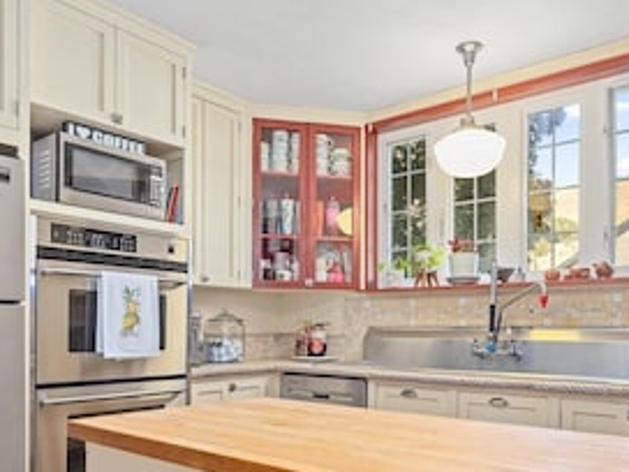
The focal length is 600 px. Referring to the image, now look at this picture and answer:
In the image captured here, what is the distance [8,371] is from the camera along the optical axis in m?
2.18

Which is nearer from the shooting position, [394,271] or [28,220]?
[28,220]

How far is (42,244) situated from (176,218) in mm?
779

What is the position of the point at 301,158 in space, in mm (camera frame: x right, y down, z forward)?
(-70, -467, 4028)

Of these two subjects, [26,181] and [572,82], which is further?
[572,82]

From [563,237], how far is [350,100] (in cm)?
154

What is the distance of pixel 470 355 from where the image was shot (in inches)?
131

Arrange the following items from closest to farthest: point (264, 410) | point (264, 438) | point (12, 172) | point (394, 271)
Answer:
1. point (264, 438)
2. point (264, 410)
3. point (12, 172)
4. point (394, 271)

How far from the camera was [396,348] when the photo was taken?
370 cm

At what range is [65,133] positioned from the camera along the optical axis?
2.61 meters

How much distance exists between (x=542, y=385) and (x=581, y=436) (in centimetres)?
148

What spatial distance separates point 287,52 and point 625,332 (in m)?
2.19

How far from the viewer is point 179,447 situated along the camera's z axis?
42.0 inches

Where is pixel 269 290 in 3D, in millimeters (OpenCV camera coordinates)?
(-284, 379, 3936)

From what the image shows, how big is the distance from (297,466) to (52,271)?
1841 mm

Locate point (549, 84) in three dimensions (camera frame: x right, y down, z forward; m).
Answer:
(1.25, -0.78, 3.29)

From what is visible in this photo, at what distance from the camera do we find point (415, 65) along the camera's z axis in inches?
132

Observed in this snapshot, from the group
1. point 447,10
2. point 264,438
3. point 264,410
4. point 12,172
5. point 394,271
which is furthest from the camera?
point 394,271

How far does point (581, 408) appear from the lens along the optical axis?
2.35 meters

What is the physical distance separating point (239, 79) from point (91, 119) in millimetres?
1101

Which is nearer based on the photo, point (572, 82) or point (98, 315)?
point (98, 315)

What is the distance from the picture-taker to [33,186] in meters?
2.64

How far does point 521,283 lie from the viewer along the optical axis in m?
3.28
